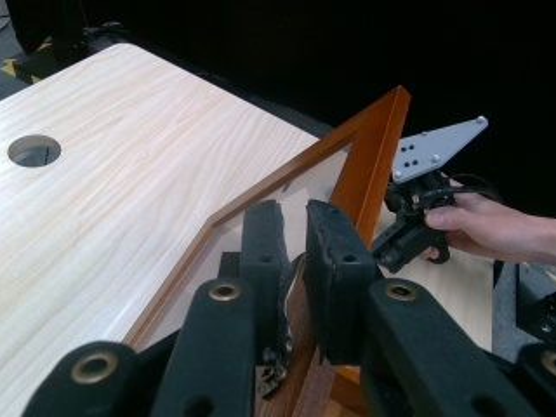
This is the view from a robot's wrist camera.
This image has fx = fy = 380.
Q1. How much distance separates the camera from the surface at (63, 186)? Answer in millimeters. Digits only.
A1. 366

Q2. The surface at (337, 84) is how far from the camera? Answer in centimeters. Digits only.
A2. 110.2

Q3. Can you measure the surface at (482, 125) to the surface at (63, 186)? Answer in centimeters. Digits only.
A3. 39.6

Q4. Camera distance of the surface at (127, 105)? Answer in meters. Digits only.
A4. 0.469

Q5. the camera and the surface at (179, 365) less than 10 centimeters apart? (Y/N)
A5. Y

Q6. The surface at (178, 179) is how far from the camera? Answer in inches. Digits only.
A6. 16.4

